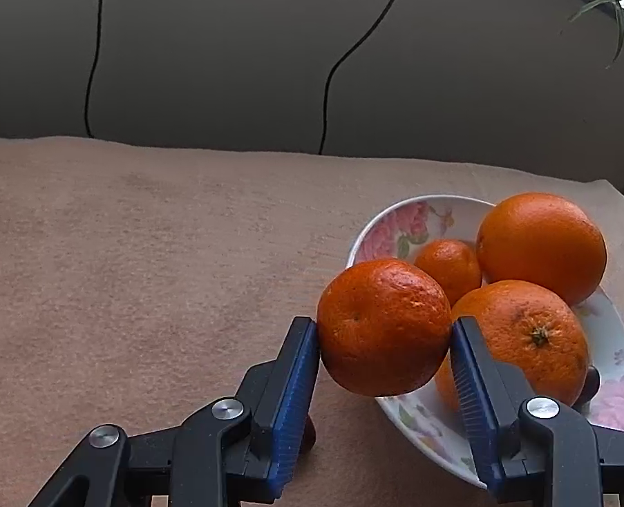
pixel (x=314, y=405) vs pixel (x=305, y=215) farther: pixel (x=305, y=215)
pixel (x=329, y=53) z-depth: 371 mm
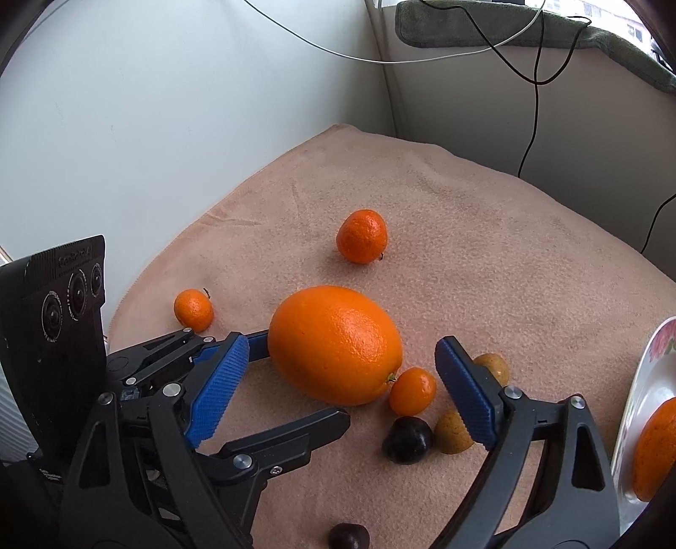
pixel (x=514, y=160) vs pixel (x=174, y=187) farther: pixel (x=514, y=160)
pixel (x=514, y=234) z-depth: 177 mm
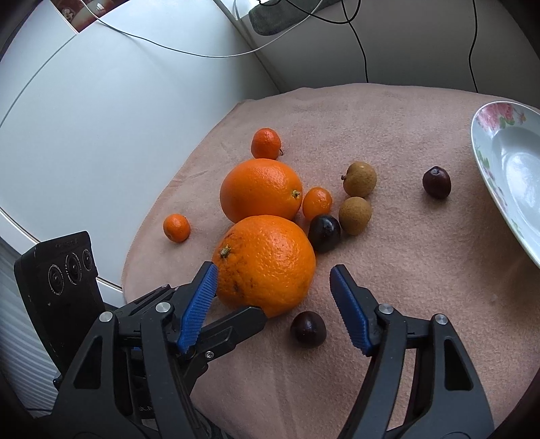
pixel (x=385, y=178) vs pixel (x=222, y=281) farther: pixel (x=385, y=178)
pixel (x=379, y=124) z-depth: 191 mm
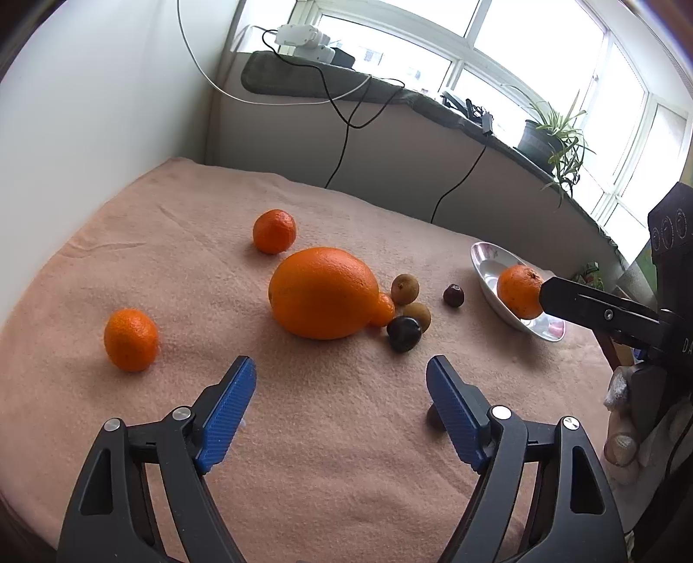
pixel (x=335, y=454) vs pixel (x=517, y=193) farther: pixel (x=517, y=193)
pixel (x=334, y=480) z-depth: 118 mm
